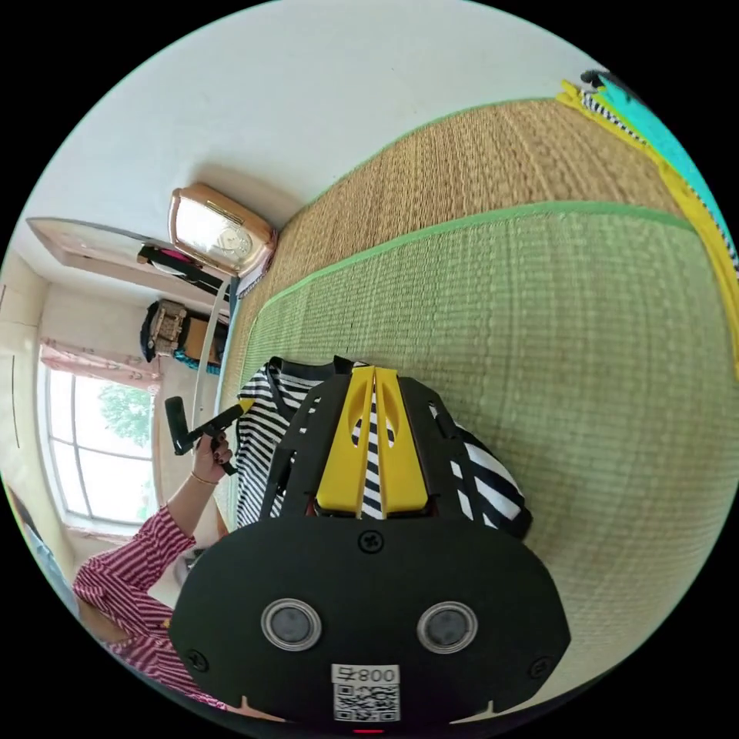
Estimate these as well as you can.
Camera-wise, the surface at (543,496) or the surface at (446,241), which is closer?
surface at (543,496)

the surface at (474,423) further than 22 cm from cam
no

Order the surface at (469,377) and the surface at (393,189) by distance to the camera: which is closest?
surface at (469,377)

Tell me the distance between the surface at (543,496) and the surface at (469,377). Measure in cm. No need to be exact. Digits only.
9

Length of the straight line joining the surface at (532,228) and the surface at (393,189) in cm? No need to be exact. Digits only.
18

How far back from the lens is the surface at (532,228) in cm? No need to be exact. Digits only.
10

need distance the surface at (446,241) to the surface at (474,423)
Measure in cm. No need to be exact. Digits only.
14

